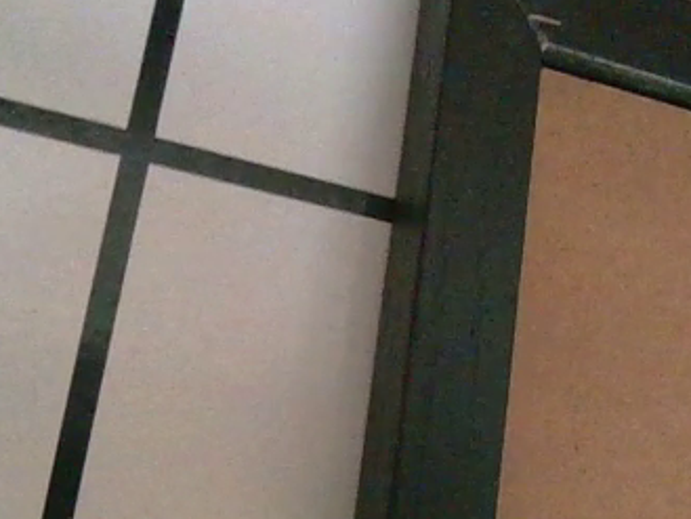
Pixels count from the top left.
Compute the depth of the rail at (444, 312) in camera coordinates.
About 115 millimetres from the camera.
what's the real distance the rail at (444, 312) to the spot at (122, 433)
Close to 47 millimetres.
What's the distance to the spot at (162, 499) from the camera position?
The depth is 110 millimetres.
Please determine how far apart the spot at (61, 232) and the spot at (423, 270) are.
I get 50 millimetres.
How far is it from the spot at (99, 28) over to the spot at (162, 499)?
About 67 millimetres apart.
